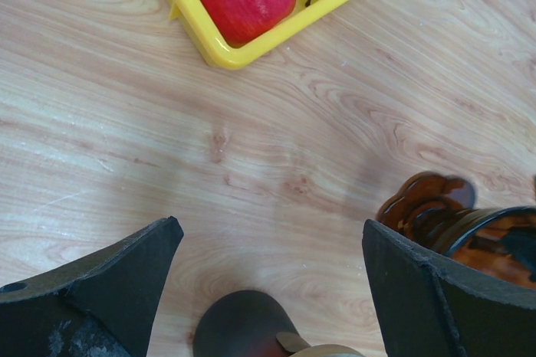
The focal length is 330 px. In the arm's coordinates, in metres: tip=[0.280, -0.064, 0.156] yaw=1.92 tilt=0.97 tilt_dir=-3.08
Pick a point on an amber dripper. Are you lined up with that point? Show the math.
Amber dripper: at (429, 212)
Spot straight below the gripper: (199, 209)
Gap right in the picture ≈ 0.162 m
Gap up in the picture ≈ 0.001 m
Picture right, in the arm's axes = (cos(yaw), sin(yaw)) = (cos(1.92), sin(1.92)) = (-0.342, 0.940)
Picture up, in the arm's axes = (-sin(yaw), cos(yaw)) = (-0.940, -0.342)
Move = gap right × picture right + gap up × picture up = 0.162 × (-0.342, 0.940) + 0.001 × (-0.940, -0.342) = (-0.056, 0.152) m
Goal = tip + move = (0.280, -0.064) + (-0.056, 0.152) = (0.224, 0.088) m
Distance to move = √((-0.056)² + 0.152²) = 0.162 m
Lined up (within 0.02 m)? 0.162 ≥ 0.02, so no
